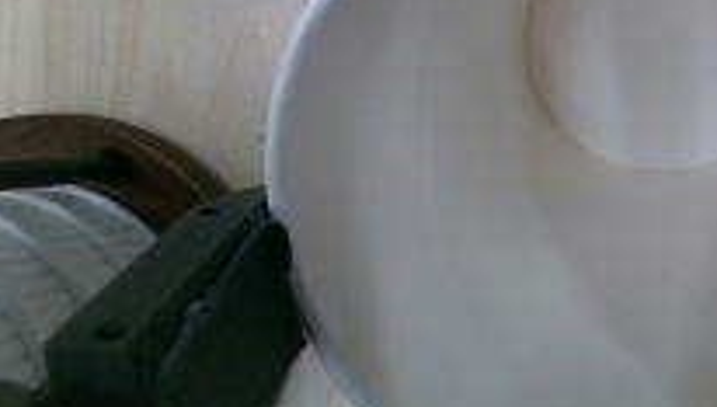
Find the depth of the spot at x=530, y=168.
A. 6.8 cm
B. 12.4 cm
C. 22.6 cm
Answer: B. 12.4 cm
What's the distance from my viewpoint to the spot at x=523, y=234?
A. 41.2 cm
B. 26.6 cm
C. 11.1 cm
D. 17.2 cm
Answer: C. 11.1 cm
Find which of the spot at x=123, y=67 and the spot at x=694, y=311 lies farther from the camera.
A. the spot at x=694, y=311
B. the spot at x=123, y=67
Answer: B. the spot at x=123, y=67
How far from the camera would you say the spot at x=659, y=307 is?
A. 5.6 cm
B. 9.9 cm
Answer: B. 9.9 cm
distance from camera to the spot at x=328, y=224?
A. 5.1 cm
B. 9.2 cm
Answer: B. 9.2 cm
